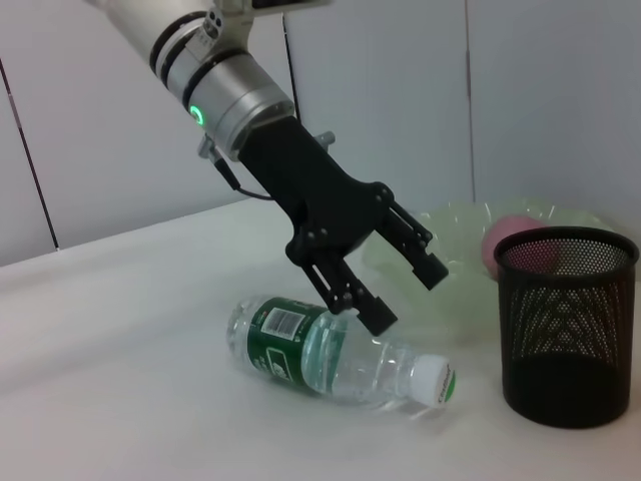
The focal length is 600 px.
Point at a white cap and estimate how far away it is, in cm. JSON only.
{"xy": [433, 380], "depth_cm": 38.0}
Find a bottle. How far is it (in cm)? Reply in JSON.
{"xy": [322, 351], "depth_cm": 41.8}
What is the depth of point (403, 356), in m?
0.40
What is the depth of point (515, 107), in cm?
60.9
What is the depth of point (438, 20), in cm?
66.6
